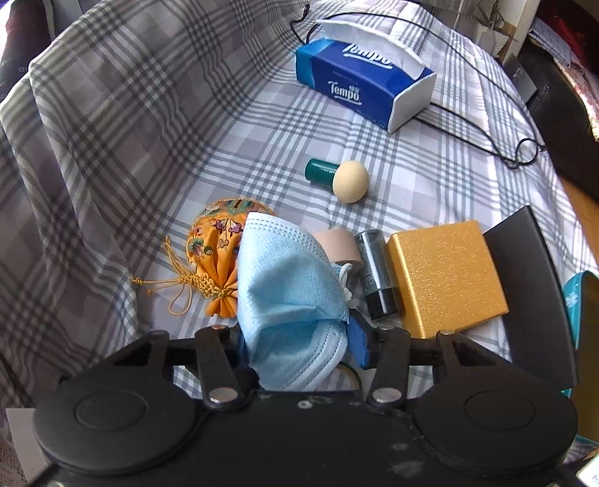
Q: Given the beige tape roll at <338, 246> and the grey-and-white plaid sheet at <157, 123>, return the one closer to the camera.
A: the beige tape roll
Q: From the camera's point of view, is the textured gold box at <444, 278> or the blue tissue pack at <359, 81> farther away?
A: The blue tissue pack, I'd say.
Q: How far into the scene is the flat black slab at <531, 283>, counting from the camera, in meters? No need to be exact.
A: The camera is 0.18 m from the flat black slab at <531, 283>.
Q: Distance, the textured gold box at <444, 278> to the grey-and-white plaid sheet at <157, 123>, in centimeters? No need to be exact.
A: It's about 29 cm.
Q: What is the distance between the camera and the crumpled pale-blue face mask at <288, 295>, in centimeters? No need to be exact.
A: Somewhere near 12 cm.
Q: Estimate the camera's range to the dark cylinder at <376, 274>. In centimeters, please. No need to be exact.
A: Roughly 21 cm from the viewpoint.
